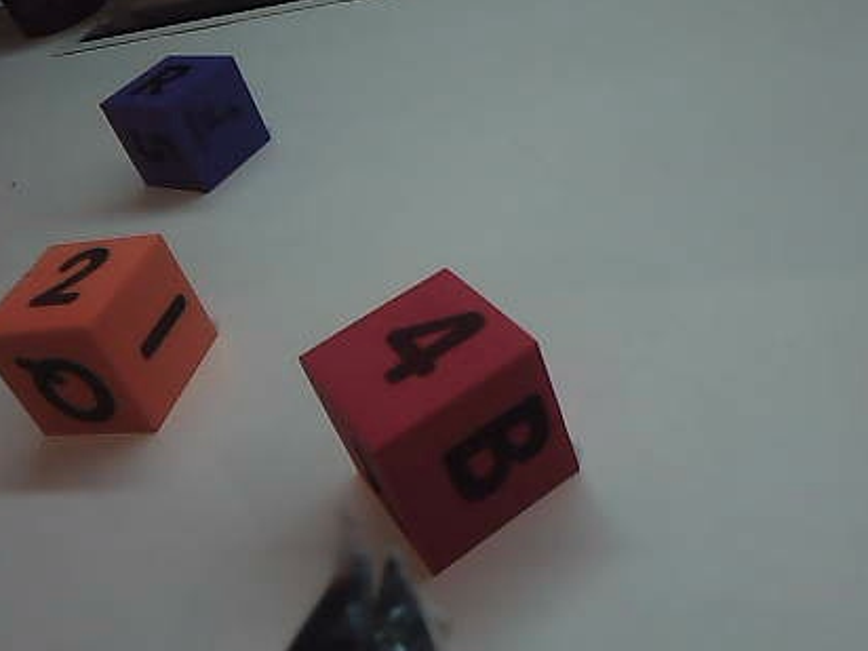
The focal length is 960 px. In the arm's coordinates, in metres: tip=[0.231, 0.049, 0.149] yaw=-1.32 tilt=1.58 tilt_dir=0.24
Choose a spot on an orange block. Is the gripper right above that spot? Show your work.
Orange block: at (102, 333)
Spot straight below the gripper: below the picture
Error right in the picture ≈ -0.144 m
Error up in the picture ≈ 0.189 m
Picture right, in the arm's axes = (cos(yaw), sin(yaw)) = (cos(-1.32), sin(-1.32)) = (0.248, -0.969)
Picture up, in the arm's axes = (-sin(yaw), cos(yaw)) = (0.969, 0.248)
Move = error right × picture right + error up × picture up = -0.144 × (0.248, -0.969) + 0.189 × (0.969, 0.248) = (0.147, 0.186) m
Target = tip + move = (0.231, 0.049) + (0.147, 0.186) = (0.378, 0.235) m
Distance to move = √(0.147² + 0.186²) = 0.237 m
Lined up (within 0.02 m)? 0.237 ≥ 0.02, so no
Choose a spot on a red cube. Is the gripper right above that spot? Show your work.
Red cube: at (435, 390)
Spot straight below the gripper: below the picture
Error right in the picture ≈ -0.024 m
Error up in the picture ≈ 0.122 m
Picture right, in the arm's axes = (cos(yaw), sin(yaw)) = (cos(-1.32), sin(-1.32)) = (0.248, -0.969)
Picture up, in the arm's axes = (-sin(yaw), cos(yaw)) = (0.969, 0.248)
Move = error right × picture right + error up × picture up = -0.024 × (0.248, -0.969) + 0.122 × (0.969, 0.248) = (0.112, 0.054) m
Target = tip + move = (0.231, 0.049) + (0.112, 0.054) = (0.343, 0.103) m
Distance to move = √(0.112² + 0.054²) = 0.124 m
Lined up (within 0.02 m)? 0.124 ≥ 0.02, so no
